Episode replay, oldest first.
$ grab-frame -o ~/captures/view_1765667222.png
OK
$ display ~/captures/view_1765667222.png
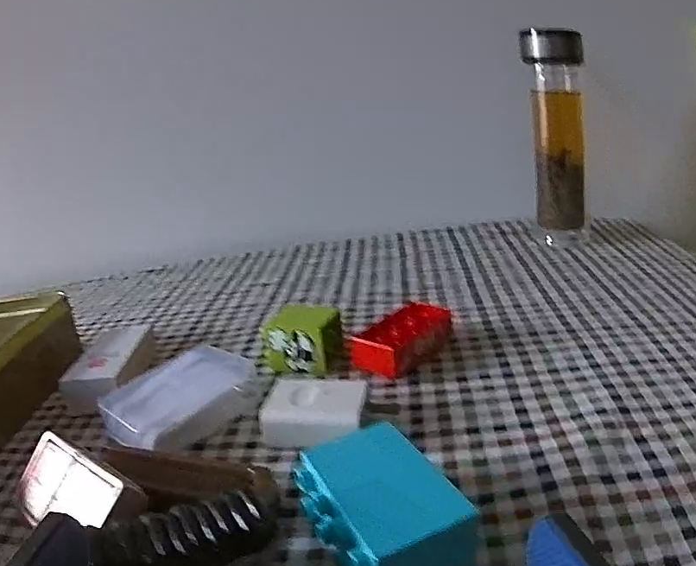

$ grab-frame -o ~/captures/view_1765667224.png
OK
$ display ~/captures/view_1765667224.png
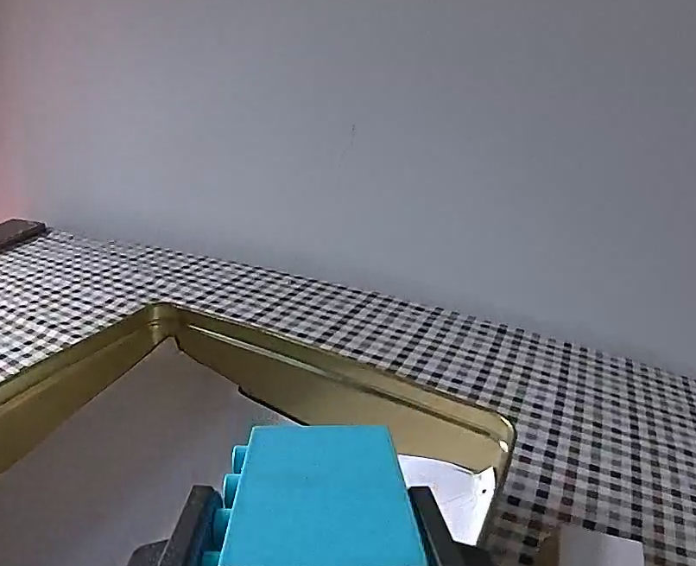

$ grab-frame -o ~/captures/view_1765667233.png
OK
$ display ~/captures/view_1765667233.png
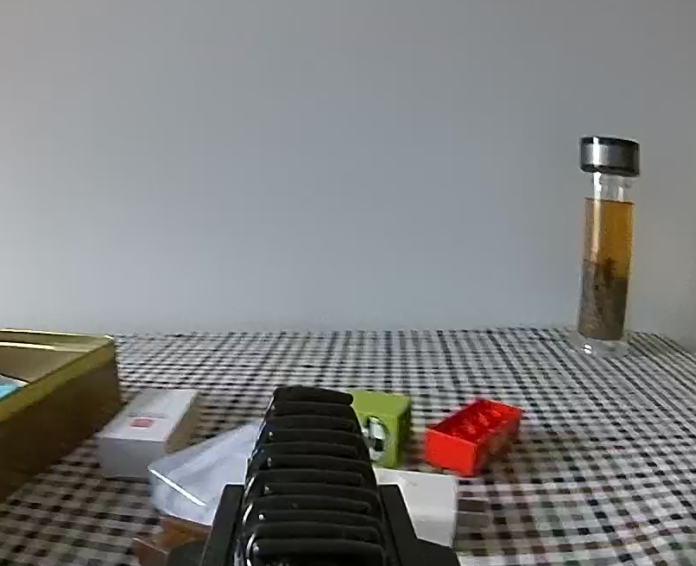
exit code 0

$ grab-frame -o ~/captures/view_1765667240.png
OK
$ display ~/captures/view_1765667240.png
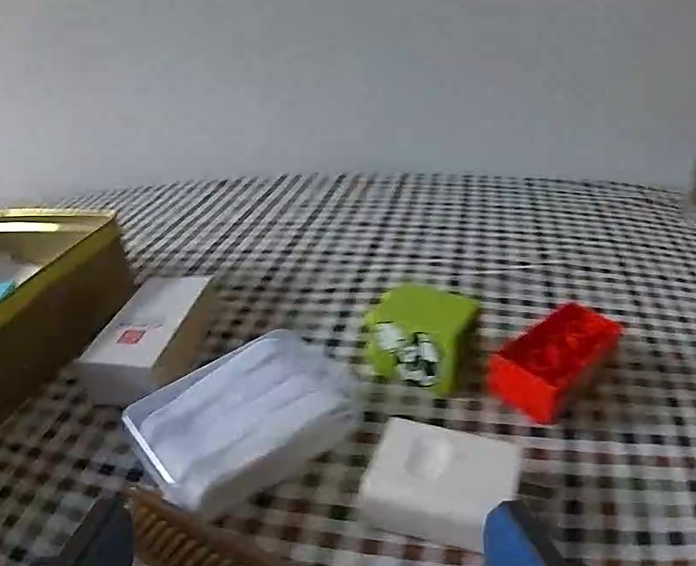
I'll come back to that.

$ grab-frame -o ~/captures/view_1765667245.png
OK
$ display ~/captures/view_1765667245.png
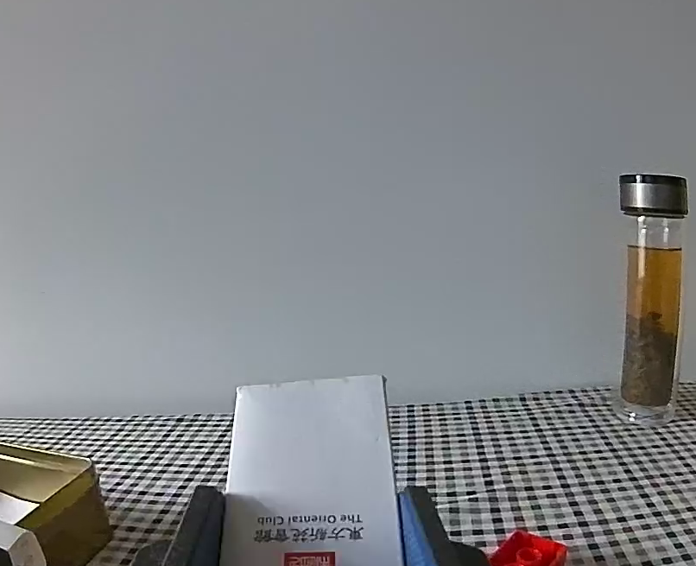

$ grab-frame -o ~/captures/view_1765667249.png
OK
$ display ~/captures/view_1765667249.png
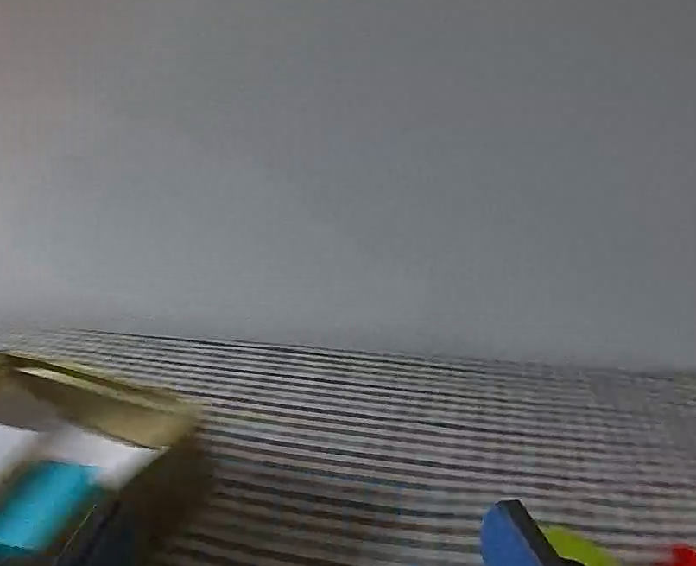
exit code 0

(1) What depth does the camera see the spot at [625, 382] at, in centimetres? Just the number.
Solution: 41.5
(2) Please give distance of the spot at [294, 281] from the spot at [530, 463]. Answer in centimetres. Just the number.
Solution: 26.7
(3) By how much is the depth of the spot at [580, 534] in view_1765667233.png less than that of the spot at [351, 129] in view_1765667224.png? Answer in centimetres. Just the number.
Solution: 23.1
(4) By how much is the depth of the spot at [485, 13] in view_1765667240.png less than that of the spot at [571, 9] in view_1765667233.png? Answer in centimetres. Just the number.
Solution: 12.6
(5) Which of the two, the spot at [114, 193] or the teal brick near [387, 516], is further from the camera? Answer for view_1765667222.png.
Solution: spot at [114, 193]
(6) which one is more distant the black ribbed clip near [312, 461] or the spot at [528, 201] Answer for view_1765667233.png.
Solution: spot at [528, 201]
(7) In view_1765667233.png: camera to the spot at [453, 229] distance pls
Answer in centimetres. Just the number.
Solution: 57.2
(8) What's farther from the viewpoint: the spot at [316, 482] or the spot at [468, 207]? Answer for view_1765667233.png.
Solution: spot at [468, 207]
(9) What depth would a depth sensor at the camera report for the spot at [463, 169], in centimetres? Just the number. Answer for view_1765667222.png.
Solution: 57.9
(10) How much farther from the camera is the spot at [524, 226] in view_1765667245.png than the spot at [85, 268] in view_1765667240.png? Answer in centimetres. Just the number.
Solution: 22.3
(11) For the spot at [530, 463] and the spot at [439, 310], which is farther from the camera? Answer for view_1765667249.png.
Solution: spot at [439, 310]
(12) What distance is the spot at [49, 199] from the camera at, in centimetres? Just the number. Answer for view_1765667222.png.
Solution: 57.8
